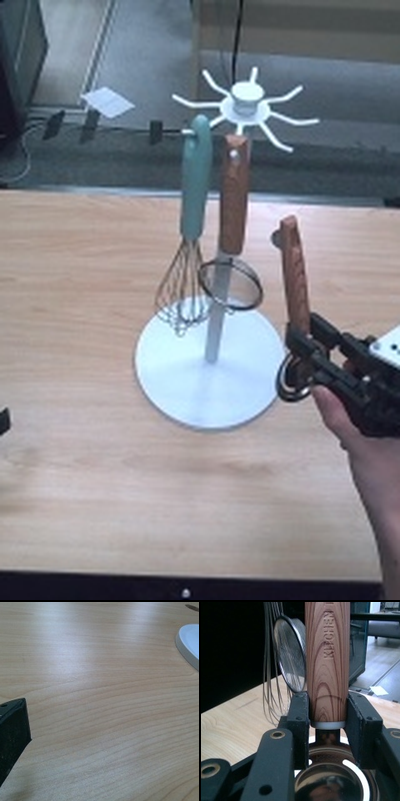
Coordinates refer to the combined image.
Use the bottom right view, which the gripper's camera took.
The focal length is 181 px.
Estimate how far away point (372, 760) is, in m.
0.08
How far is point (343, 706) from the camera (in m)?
0.10
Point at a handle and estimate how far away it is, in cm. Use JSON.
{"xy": [326, 664], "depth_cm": 9.4}
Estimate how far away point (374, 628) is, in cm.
295.5
